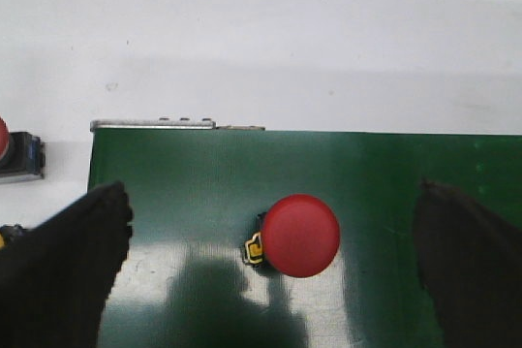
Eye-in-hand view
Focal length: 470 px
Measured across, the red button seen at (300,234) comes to 3.7 centimeters.
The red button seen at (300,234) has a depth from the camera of 22.2 centimeters.
